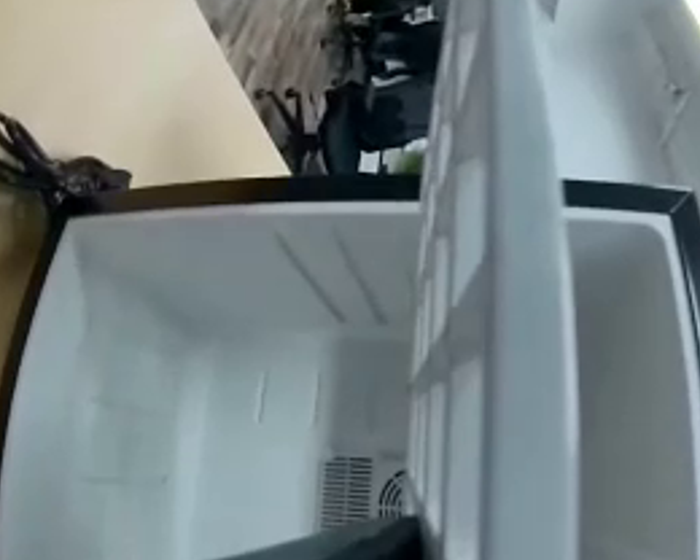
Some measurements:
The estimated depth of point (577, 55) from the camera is 144.8 in.
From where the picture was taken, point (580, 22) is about 140.1 in away.
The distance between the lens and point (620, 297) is 8.9 in.
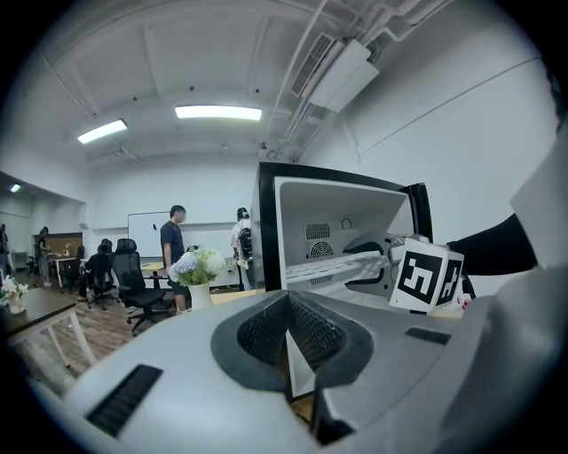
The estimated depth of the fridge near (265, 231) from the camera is 6.7 in.
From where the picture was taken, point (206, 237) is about 103.1 in away.
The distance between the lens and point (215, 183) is 105.2 in.
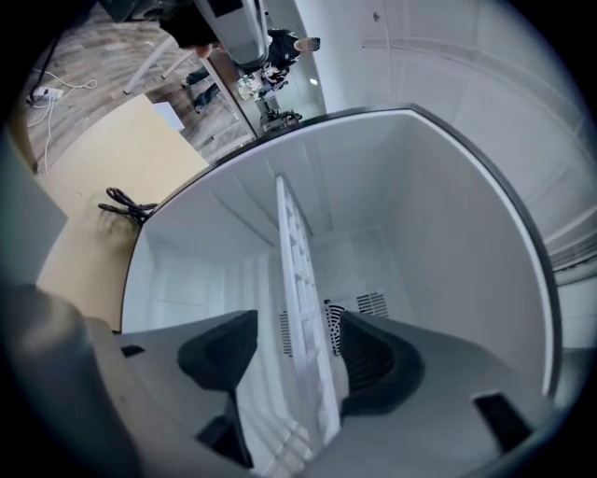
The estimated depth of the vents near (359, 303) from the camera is 8.6 in.
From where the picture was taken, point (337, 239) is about 10.7 in away.
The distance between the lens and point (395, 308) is 7.7 in.
